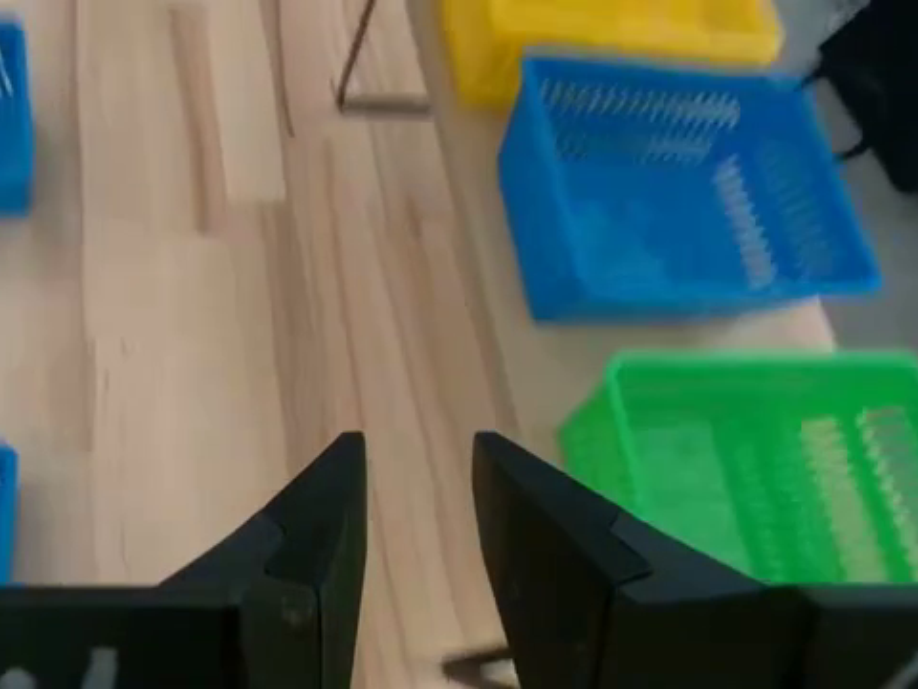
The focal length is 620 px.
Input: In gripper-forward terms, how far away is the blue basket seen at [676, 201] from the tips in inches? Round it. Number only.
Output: 9
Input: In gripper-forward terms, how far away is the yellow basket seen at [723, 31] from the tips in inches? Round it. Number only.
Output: 10
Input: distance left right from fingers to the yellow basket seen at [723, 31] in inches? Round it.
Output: right by 6
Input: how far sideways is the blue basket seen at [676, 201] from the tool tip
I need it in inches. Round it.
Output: right by 6
